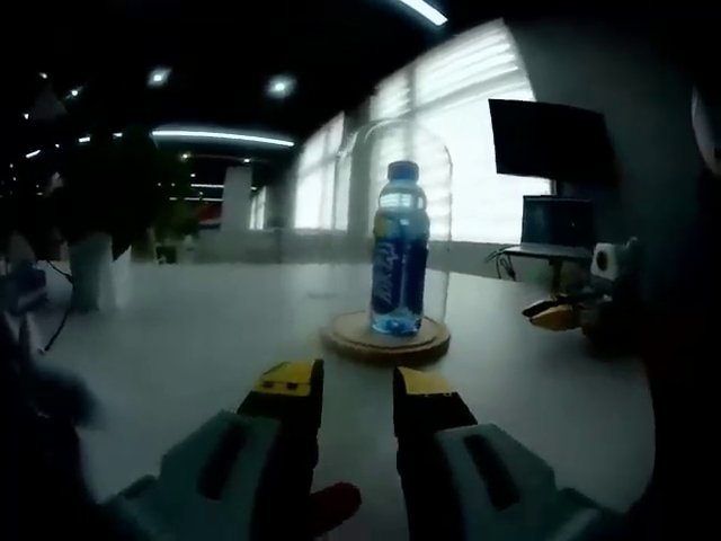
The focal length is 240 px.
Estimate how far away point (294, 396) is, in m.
0.08
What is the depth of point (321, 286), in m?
0.64
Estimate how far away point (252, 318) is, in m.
0.34
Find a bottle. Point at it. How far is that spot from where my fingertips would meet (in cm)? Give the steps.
Where the fingertips would meet: at (361, 352), depth ~ 12.4 cm
Bottle: at (401, 224), depth ~ 26.3 cm
Forward = object depth - fingertip depth = 26.3 - 12.4 = 13.9 cm
Right of the fingertips ~ 4.2 cm
Down from the fingertips ~ -9.0 cm
Distance = sqrt(forward**2 + right**2 + down**2) = sqrt(13.9**2 + 4.2**2 + (-9.0)**2) = 17.1 cm
